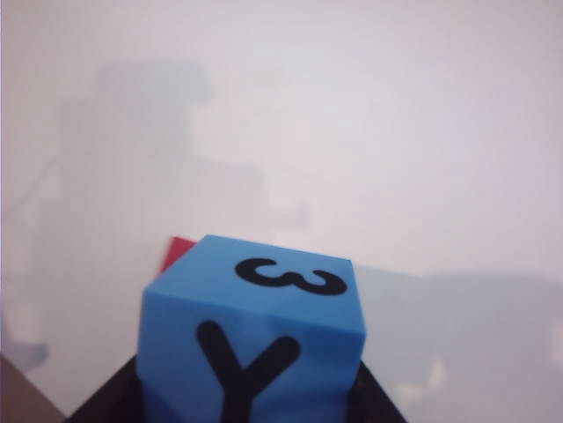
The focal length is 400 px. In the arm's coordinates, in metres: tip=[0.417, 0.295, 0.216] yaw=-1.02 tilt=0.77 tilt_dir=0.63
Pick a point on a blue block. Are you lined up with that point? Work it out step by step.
Blue block: at (251, 335)
Spot straight below the gripper: (249, 366)
Offset right in the image ≈ 0.001 m
Offset up in the image ≈ 0.008 m
Image right, in the arm's axes = (cos(yaw), sin(yaw)) = (cos(-1.02), sin(-1.02)) = (0.523, -0.852)
Image up, in the arm's axes = (-sin(yaw), cos(yaw)) = (0.852, 0.523)
Move = offset right × image right + offset up × image up = 0.001 × (0.523, -0.852) + 0.008 × (0.852, 0.523) = (0.007, 0.003) m
Target = tip + move = (0.417, 0.295) + (0.007, 0.003) = (0.424, 0.298) m
Length of the move = √(0.007² + 0.003²) = 0.008 m
Lined up (within 0.02 m)? 0.008 < 0.02, so yes
